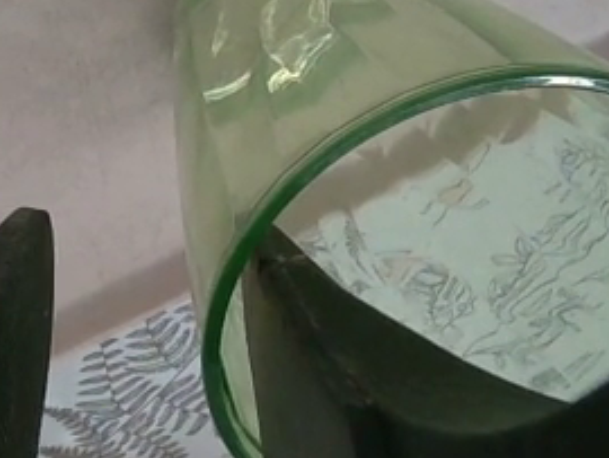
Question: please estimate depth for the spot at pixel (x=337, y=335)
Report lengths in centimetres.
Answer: 9.5 centimetres

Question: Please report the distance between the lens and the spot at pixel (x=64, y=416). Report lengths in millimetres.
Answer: 311 millimetres

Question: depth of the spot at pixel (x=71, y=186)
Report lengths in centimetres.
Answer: 26.1 centimetres

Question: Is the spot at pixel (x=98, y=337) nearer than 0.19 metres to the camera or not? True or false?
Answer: false

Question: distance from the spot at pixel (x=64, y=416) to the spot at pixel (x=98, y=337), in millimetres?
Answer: 38 millimetres

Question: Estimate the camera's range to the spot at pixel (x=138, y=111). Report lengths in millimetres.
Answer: 254 millimetres

